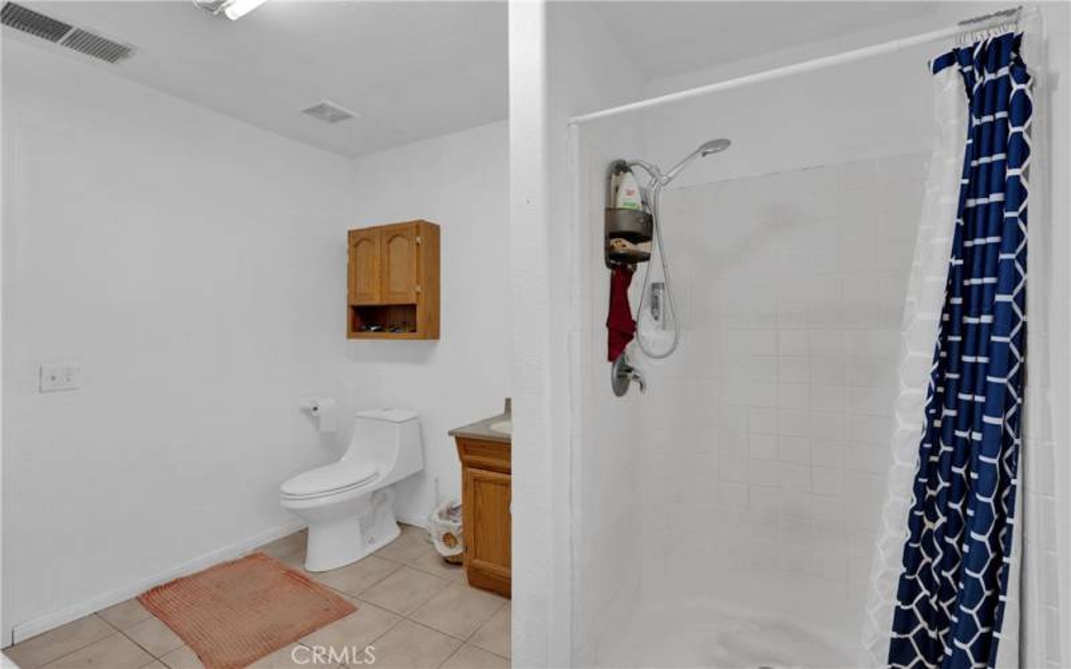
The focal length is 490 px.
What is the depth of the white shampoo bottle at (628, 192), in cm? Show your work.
Endpoints: (629, 170), (629, 209)
True size ~ 13.6 cm
Apparent size = 209 - 170 = 39 px
Distance = focal length * true size / apparent size = 490 * 13.6 / 39 = 170.9 cm
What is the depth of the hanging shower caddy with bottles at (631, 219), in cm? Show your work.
Endpoints: (627, 162), (627, 264)
True size ~ 36.2 cm
Apparent size = 264 - 162 = 102 px
Distance = focal length * true size / apparent size = 490 * 36.2 / 102 = 173.9 cm
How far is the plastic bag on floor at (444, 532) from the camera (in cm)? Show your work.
Endpoints: (447, 501), (450, 563)
True size ~ 33.1 cm
Apparent size = sqrt((450 - 447)**2 + (563 - 501)**2) = 62 px
Distance = focal length * true size / apparent size = 490 * 33.1 / 62 = 261.6 cm
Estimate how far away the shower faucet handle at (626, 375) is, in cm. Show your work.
Endpoints: (625, 352), (625, 395)
True size ~ 16.6 cm
Apparent size = 395 - 352 = 43 px
Distance = focal length * true size / apparent size = 490 * 16.6 / 43 = 189.2 cm
